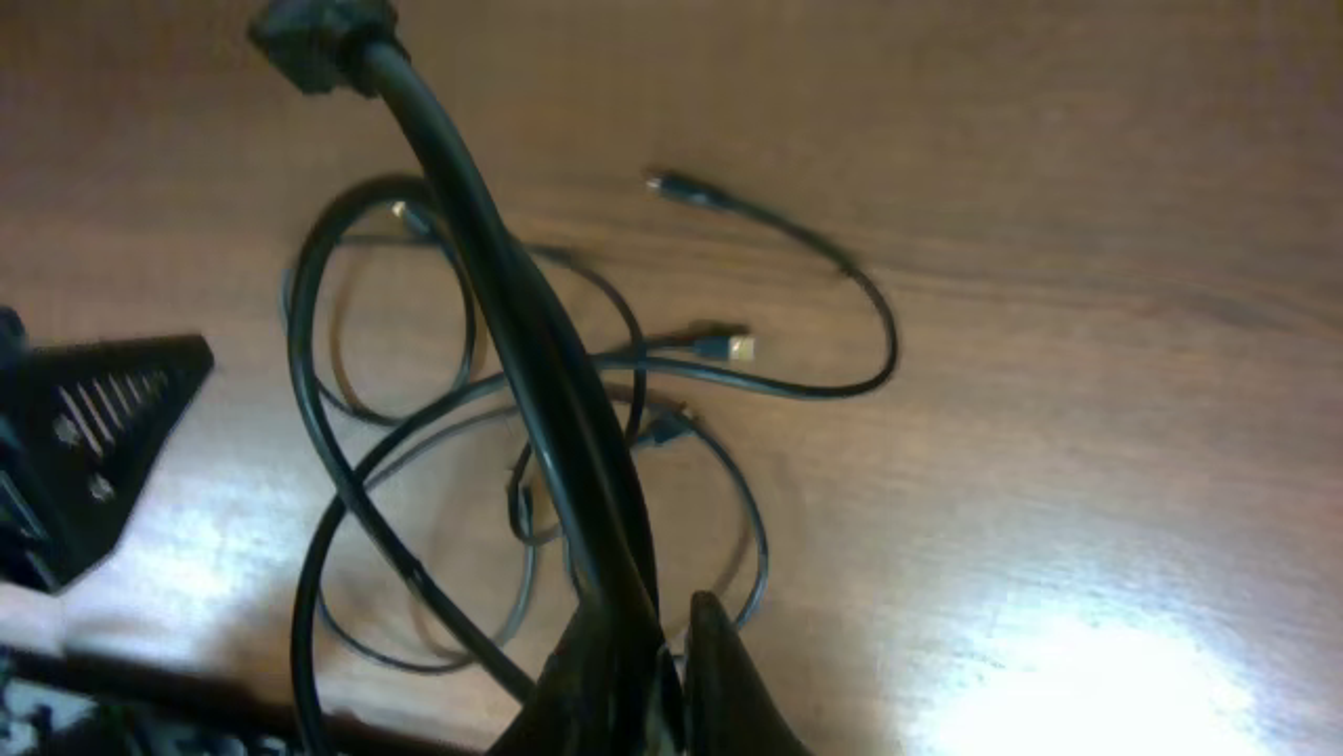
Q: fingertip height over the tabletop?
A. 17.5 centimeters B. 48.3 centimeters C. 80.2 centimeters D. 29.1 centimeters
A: D
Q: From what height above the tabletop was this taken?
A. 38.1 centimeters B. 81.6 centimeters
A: A
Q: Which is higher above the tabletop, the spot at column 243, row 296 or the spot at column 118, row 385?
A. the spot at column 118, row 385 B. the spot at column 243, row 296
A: A
